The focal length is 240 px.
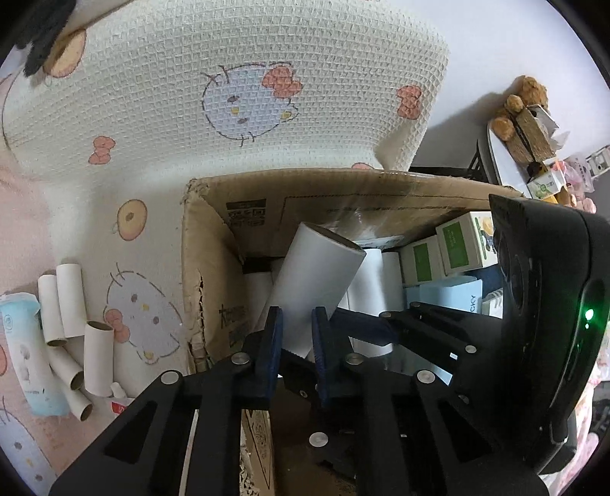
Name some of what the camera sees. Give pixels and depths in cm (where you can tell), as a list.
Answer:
- blue pouch [27, 355]
- cardboard box [343, 190]: 11.8 cm
- patterned bed sheet [114, 260]: 24.5 cm

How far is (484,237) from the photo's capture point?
15.0 cm

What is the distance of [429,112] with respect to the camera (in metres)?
0.227

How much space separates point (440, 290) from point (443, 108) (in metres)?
0.538

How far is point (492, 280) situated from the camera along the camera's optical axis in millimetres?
172

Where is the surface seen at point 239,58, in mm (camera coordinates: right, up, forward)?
(-53, 171, 146)

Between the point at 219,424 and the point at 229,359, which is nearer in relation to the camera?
the point at 219,424

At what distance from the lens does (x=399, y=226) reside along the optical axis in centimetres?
18.2

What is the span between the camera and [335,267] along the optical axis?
0.118 meters

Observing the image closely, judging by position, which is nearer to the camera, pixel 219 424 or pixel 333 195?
pixel 219 424

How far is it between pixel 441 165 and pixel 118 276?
3.188 ft

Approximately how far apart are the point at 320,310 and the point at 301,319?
0.013 m

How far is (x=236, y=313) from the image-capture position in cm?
14.4

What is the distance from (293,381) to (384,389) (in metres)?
0.055

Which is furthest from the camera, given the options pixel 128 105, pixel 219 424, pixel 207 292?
pixel 128 105

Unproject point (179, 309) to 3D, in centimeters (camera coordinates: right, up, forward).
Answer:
(-14.8, -6.8, 25.4)

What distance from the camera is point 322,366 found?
7.9 centimetres

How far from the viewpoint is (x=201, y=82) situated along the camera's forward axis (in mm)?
162
